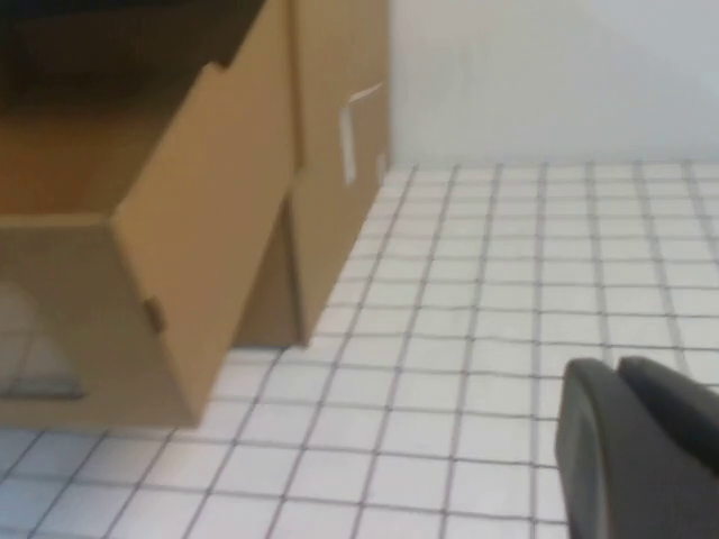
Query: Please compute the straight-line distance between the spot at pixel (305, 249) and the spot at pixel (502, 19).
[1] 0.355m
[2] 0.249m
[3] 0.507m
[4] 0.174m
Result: [1] 0.355m
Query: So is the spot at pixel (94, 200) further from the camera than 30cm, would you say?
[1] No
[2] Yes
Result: [2] Yes
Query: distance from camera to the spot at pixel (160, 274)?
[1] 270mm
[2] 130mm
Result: [1] 270mm
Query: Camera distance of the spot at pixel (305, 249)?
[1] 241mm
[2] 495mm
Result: [2] 495mm
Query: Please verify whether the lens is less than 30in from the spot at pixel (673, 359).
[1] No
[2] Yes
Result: [2] Yes
